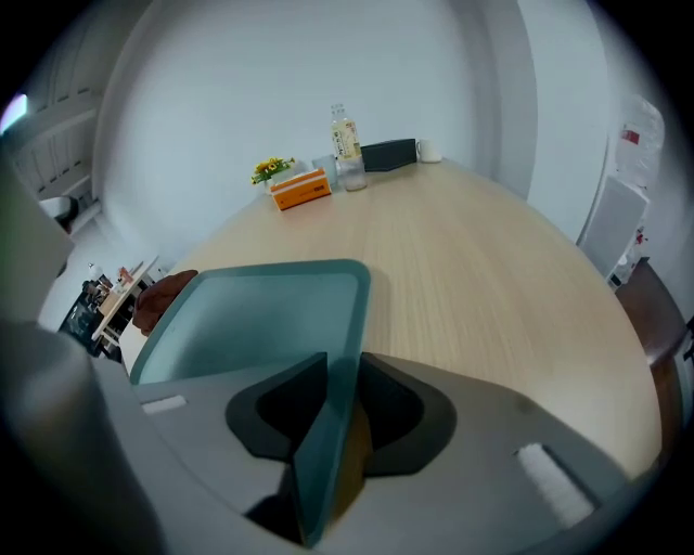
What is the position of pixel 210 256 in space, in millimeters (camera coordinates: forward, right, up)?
(353, -353, 49)

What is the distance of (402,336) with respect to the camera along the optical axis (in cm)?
11.7

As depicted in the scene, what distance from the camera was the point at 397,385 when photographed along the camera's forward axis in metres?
0.07

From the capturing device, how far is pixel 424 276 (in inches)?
6.01

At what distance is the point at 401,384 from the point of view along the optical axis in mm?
64

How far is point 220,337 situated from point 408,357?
0.19 metres

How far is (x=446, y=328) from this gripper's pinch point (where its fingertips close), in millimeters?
84

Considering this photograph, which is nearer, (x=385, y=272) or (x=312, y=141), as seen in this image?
(x=385, y=272)

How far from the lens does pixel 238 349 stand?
13.9 centimetres

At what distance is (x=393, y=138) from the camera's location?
1.988 ft

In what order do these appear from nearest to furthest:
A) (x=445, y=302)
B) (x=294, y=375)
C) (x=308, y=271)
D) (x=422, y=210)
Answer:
(x=294, y=375)
(x=445, y=302)
(x=308, y=271)
(x=422, y=210)

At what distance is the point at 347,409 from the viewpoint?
0.10m

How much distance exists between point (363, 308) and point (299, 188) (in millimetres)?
398

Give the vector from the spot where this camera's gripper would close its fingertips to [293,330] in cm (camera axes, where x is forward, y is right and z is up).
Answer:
(3.7, -4.3, 0.2)

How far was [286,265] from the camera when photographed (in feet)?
0.66

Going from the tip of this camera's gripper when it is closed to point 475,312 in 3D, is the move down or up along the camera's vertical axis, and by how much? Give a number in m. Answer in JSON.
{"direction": "up", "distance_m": 0.022}

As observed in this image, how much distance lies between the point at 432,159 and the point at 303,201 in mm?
519

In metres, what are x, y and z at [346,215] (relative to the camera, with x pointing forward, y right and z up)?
(0.301, -0.001, 0.115)

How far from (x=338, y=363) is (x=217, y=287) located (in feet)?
0.77

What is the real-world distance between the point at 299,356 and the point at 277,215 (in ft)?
1.34

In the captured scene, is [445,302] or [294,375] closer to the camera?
[294,375]

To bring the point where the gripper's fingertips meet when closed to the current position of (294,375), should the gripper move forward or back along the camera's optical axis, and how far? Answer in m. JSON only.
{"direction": "back", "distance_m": 0.035}

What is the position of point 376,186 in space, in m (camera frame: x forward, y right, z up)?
(0.396, 0.079, 0.233)

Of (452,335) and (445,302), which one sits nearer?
(452,335)

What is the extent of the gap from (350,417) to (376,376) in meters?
0.05

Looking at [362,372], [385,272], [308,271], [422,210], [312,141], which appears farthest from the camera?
[312,141]

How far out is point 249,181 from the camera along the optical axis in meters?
0.82
